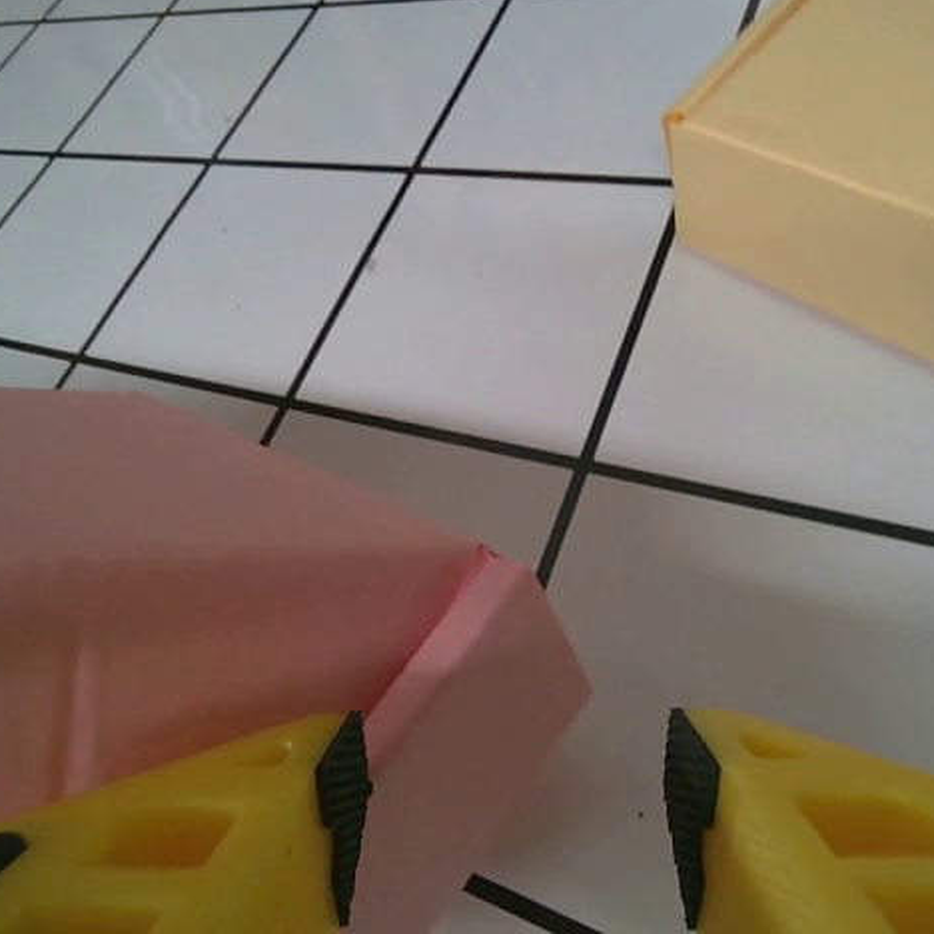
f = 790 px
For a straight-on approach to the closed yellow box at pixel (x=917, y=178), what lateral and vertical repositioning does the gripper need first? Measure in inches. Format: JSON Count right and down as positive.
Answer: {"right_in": 3.4, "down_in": -2.1}
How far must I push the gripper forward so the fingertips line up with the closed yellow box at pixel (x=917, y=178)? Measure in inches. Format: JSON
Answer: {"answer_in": 4.2}
